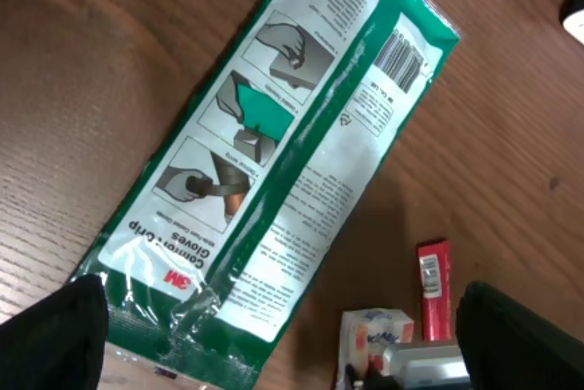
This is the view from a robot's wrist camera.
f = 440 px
Right or left: which way to slide the gripper toward the packet at column 211, row 246? Left.
In a straight line, how far is the white barcode label at column 430, row 264 from the fingertips? No need to be exact. 28cm.
what's the forward distance to the packet at column 211, row 246 from the fingertips along the tool axis
No need to be exact. 14cm.
